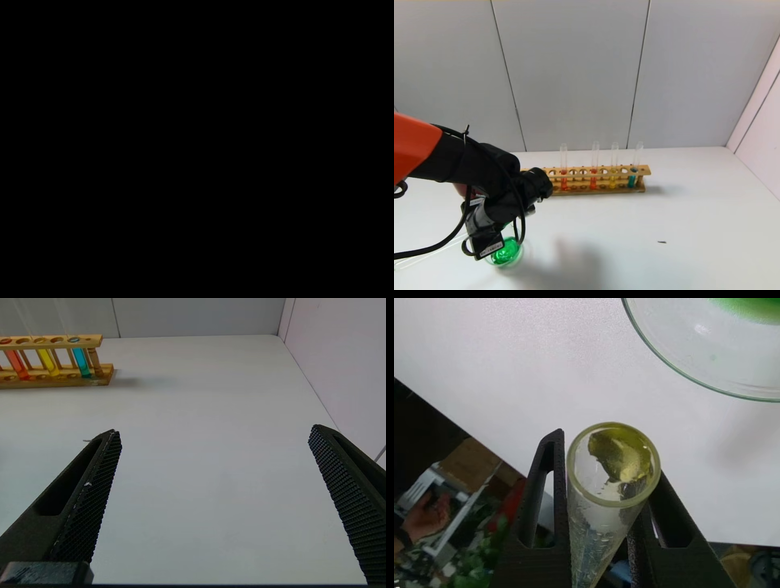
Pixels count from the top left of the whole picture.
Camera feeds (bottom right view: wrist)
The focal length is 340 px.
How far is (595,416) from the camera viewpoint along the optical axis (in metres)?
0.270

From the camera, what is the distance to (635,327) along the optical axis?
0.128 m

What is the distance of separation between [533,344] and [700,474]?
15.4 centimetres

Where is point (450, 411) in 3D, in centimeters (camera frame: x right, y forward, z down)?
(-17.6, 43.1, -4.0)

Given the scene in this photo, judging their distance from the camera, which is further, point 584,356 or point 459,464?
point 459,464

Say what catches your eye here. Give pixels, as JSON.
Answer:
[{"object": "slim clear test tube", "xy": [599, 531]}, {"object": "beaker", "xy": [704, 340]}]

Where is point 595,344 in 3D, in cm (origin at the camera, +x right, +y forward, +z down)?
(0.5, 20.7, -5.9)

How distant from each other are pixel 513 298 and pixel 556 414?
109 millimetres

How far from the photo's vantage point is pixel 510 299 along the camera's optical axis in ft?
0.701

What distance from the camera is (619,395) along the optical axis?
23.4cm

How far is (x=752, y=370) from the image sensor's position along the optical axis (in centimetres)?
13.2

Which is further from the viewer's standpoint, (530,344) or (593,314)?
(530,344)

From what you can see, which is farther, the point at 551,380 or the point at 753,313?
the point at 551,380

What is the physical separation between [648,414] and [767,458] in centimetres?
7.6

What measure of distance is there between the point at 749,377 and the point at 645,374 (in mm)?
82

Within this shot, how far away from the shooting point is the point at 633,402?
0.233 metres

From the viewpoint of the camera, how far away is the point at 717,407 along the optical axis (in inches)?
7.84

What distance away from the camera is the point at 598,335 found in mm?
201
